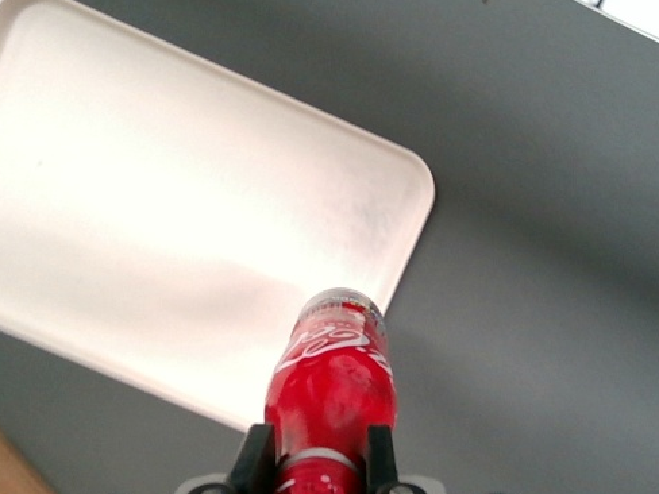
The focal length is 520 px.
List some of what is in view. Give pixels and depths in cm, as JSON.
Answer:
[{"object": "coke bottle", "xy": [328, 410], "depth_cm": 15.5}]

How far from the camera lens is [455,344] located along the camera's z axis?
442mm

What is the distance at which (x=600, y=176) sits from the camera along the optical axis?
1.443 feet

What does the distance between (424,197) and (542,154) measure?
0.352 ft

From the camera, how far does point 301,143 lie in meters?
0.438

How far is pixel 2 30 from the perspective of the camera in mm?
434

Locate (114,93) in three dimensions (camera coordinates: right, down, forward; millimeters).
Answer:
(-175, -125, 436)

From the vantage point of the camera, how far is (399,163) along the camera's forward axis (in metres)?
0.438

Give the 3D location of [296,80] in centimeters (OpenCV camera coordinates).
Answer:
(-2.7, -13.7, 43.7)

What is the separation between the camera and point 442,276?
0.441 meters

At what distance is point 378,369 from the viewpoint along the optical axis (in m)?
0.179

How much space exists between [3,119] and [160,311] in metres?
0.201

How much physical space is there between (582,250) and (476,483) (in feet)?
0.740

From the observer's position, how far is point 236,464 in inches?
4.83

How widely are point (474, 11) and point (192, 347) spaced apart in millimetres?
367
